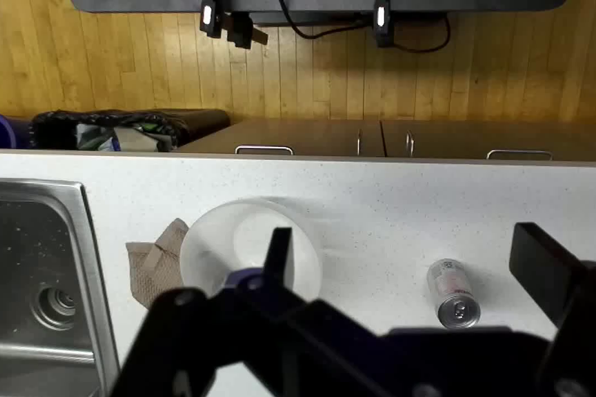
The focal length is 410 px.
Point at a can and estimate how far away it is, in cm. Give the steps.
Pixel: (454, 301)
Endpoints: (434, 302), (470, 286)
Size in pixels = √((470 − 434)² + (302 − 286)²) = 39 px
Physical size ≈ 5.2 cm
Depth = focal length × physical size / size in pixels = 410 × 5.2 / 39 = 54.7 cm
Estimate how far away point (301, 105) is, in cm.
142.5
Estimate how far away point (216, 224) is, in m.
0.587
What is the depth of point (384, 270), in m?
0.629
